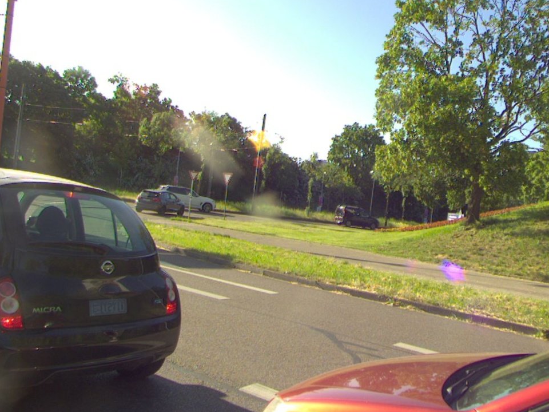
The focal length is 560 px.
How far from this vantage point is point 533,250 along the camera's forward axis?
18852 millimetres

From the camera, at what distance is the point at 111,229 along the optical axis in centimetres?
431

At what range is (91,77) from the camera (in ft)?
252

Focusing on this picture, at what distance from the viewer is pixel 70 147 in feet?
227

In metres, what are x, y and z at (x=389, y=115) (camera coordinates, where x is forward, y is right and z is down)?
(24.15, 5.03, -3.78)

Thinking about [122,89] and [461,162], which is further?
[122,89]

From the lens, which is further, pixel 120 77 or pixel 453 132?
pixel 120 77

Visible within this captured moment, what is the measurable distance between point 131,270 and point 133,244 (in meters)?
0.30

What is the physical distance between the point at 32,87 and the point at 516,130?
57.4 metres

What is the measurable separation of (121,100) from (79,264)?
250ft

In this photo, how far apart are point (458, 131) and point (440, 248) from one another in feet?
14.6

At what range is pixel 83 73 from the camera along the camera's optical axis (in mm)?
77212

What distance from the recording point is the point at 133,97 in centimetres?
7807

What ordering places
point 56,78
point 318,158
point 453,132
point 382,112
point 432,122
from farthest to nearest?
1. point 56,78
2. point 318,158
3. point 382,112
4. point 453,132
5. point 432,122

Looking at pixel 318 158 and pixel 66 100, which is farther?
pixel 66 100

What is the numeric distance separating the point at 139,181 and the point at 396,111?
58765 millimetres

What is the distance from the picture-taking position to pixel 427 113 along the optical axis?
19.8 metres

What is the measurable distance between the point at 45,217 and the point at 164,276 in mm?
1080

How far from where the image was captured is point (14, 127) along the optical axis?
2615 inches

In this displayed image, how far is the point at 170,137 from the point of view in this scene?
5848cm

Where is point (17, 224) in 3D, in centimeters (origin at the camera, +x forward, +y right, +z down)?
(380, -163, 11)

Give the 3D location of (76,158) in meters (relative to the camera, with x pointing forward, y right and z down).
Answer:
(73.02, -24.24, -5.65)

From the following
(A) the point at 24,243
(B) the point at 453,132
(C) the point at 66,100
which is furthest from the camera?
(C) the point at 66,100
